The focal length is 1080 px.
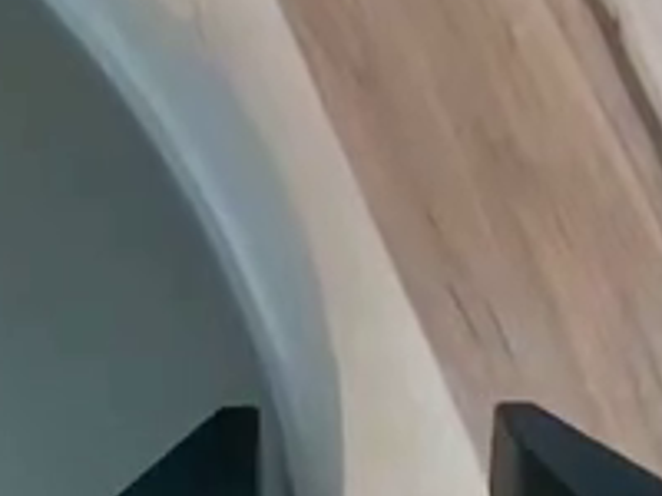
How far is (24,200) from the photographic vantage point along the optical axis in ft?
0.48

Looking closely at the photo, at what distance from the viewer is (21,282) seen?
152 millimetres

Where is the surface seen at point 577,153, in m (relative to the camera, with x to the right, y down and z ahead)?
(0.035, -0.013, 0.155)

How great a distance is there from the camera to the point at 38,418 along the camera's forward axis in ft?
0.52

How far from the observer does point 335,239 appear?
16.8 cm

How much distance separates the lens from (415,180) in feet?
0.53

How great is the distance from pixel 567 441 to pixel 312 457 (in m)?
0.02

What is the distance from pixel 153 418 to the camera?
0.15m

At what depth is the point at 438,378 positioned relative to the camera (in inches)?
6.70

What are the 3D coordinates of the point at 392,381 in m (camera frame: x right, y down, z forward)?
(0.010, 0.021, 0.172)

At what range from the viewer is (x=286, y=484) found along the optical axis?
100 mm

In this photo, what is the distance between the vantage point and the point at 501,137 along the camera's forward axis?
0.516 feet

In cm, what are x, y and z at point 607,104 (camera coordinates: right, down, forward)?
(3.8, -2.0, 15.2)
